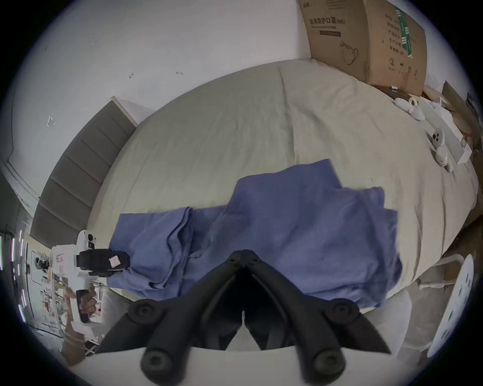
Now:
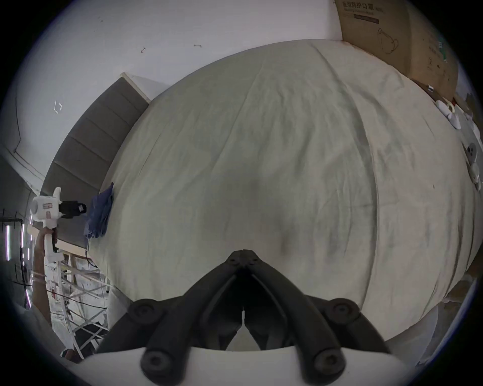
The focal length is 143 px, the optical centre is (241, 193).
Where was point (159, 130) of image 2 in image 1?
[145, 154]
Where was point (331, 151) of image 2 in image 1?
[264, 166]
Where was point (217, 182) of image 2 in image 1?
[185, 195]
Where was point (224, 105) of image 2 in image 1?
[195, 134]
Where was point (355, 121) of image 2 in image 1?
[290, 138]
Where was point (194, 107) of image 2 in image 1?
[173, 135]
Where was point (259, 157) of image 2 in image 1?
[213, 175]
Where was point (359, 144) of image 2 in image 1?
[289, 156]
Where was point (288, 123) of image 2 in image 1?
[236, 148]
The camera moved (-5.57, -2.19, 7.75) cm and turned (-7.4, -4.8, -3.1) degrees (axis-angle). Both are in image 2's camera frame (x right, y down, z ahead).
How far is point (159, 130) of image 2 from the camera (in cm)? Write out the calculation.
In image 1: (145, 154)
Lens distortion: too large to triangulate
Estimated depth ≈ 40.3 cm
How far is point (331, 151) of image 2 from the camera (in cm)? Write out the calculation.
In image 1: (264, 166)
Lens distortion: too large to triangulate
Estimated depth ≈ 16.2 cm
